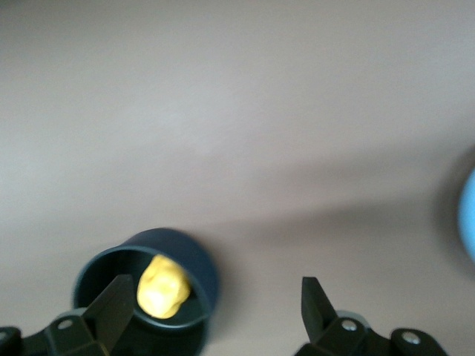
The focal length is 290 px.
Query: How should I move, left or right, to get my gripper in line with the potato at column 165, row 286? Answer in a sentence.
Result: Aligning the TCP with the potato at column 165, row 286 requires a shift to the left.
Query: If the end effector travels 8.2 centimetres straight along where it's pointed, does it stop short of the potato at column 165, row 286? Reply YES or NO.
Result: YES
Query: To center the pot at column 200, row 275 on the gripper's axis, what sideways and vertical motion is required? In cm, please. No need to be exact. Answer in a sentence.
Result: To line the gripper up with the pot at column 200, row 275 in its own frame, it should move 3 centimetres left and 7 centimetres down.
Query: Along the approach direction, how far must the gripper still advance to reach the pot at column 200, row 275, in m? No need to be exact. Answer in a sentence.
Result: The along-axis distance from the fingertips to the pot at column 200, row 275 works out to 0.17 metres.
